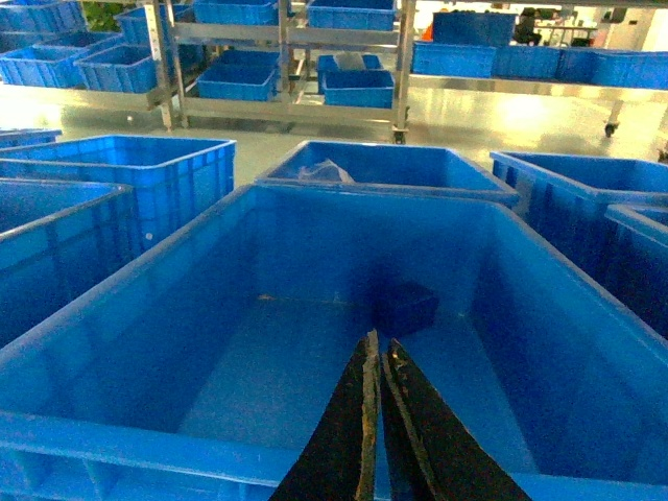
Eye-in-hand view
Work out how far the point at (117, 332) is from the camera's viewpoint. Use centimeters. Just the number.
25.5
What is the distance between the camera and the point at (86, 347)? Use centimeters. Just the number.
22.7
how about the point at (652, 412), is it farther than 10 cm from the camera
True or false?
true
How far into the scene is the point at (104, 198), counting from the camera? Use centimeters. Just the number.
45.3
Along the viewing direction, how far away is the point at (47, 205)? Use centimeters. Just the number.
52.4
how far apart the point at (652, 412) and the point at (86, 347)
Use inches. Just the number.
11.8
